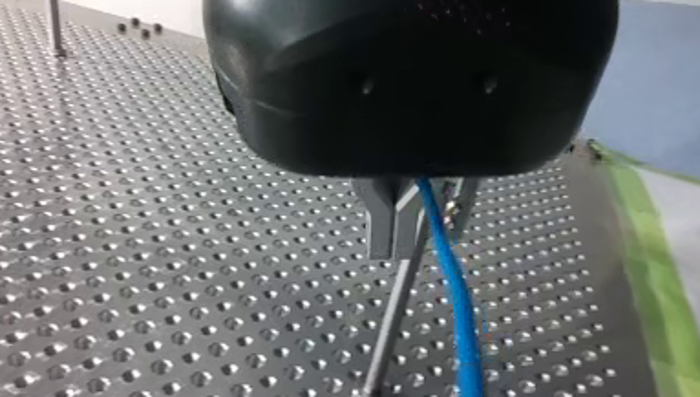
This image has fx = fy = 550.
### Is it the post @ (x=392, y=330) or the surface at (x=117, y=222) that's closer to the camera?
The post @ (x=392, y=330).

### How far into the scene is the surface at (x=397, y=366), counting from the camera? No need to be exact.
29 cm.

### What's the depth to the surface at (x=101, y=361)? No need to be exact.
26 cm.

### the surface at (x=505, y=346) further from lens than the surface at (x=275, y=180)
No.

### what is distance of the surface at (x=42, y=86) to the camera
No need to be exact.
49 cm.

